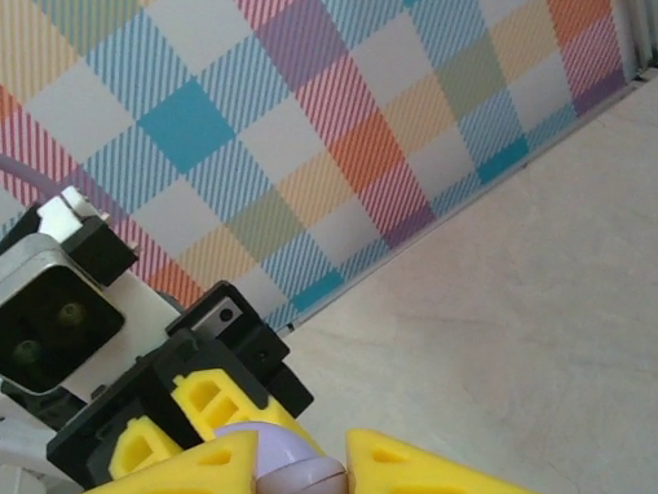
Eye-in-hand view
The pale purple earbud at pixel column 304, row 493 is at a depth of 0.082 m.
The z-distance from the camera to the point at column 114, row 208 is 0.633 m.
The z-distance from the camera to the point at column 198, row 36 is 0.578 m.
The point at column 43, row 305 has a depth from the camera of 0.153 m.
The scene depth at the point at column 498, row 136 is 0.778 m.
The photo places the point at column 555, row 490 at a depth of 0.417 m.
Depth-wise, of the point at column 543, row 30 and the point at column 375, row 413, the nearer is the point at column 375, row 413.
